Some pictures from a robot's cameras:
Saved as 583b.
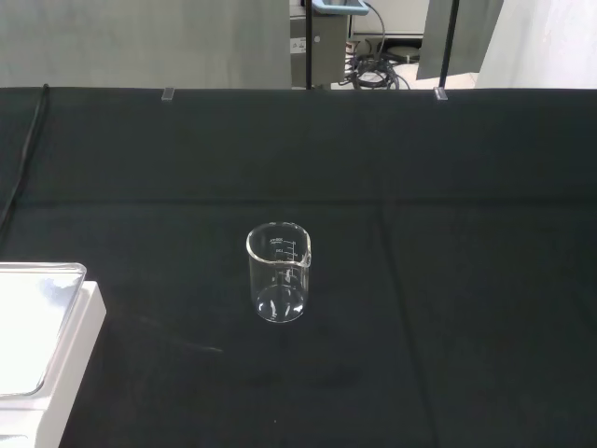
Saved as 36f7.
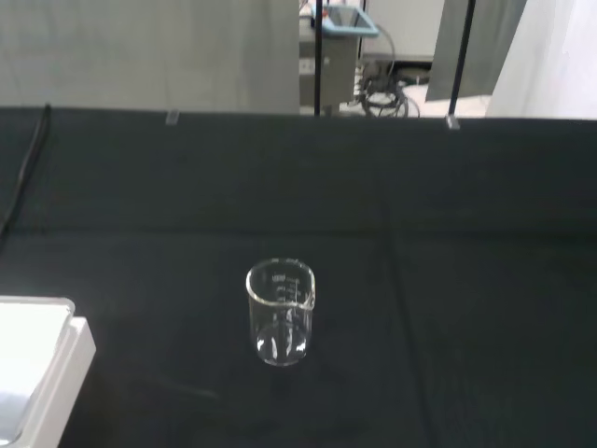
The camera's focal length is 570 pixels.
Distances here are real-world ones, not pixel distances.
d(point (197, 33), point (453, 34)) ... 117.6 centimeters
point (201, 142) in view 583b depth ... 92.5 centimeters
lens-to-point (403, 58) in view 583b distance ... 285.2 centimeters
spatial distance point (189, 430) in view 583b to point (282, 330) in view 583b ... 14.6 centimeters
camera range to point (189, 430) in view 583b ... 54.7 centimeters
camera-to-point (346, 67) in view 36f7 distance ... 214.2 centimeters
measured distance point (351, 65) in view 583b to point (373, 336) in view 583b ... 233.7 centimeters
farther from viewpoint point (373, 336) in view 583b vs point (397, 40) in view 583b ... point (397, 40) in view 583b
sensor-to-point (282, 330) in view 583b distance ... 63.7 centimeters
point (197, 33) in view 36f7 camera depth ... 156.5 centimeters
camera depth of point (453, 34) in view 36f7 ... 229.3 centimeters
